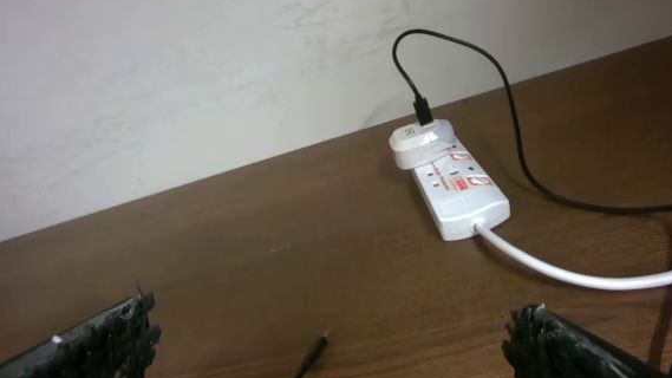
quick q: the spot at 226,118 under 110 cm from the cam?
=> yes
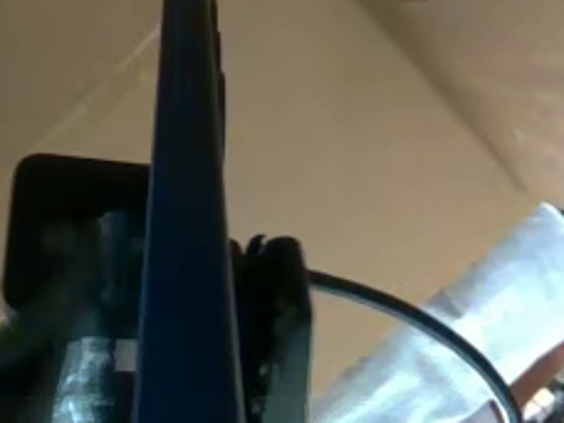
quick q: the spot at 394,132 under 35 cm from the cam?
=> no
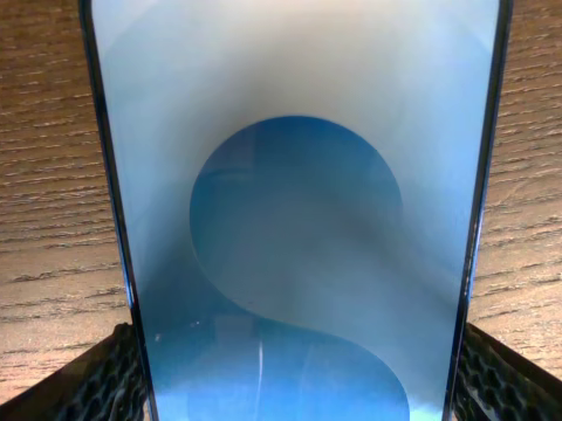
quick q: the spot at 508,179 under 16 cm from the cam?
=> yes
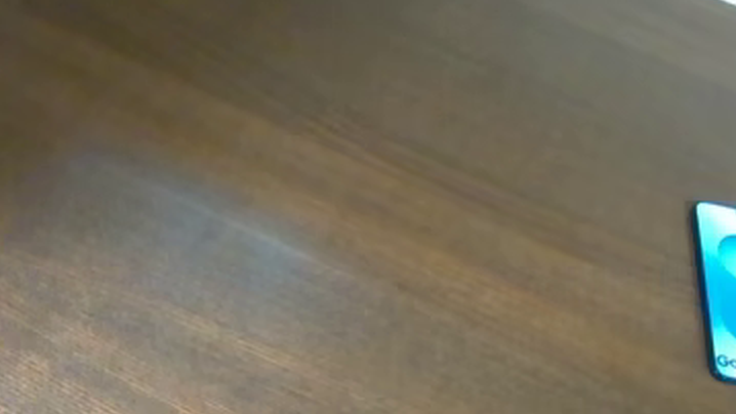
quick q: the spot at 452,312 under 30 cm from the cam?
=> no
